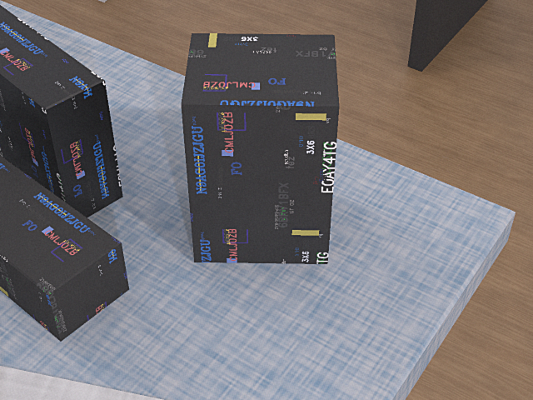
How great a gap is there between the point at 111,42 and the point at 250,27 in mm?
317

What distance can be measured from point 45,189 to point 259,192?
12.0cm

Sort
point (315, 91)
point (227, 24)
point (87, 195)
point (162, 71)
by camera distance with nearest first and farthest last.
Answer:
point (315, 91) < point (87, 195) < point (162, 71) < point (227, 24)

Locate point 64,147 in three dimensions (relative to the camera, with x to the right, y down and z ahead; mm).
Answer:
(-110, -29, 471)

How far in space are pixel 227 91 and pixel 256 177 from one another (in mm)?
50

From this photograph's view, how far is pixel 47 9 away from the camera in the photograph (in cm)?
204.8

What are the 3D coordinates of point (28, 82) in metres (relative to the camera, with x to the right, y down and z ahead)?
(-0.127, -0.063, 0.464)

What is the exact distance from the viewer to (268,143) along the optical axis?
42.7cm

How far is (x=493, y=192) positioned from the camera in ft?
5.222

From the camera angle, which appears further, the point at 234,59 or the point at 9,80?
the point at 9,80

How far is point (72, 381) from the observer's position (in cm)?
42.9

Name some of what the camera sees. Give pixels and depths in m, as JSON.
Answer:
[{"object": "box", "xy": [261, 146], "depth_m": 0.428}]

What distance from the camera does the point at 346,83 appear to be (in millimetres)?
1835

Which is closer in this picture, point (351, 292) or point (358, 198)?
point (351, 292)

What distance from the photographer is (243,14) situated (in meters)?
2.032

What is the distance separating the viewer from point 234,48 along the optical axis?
44.4cm

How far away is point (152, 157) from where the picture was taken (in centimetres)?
55.4

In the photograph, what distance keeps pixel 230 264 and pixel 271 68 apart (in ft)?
0.388
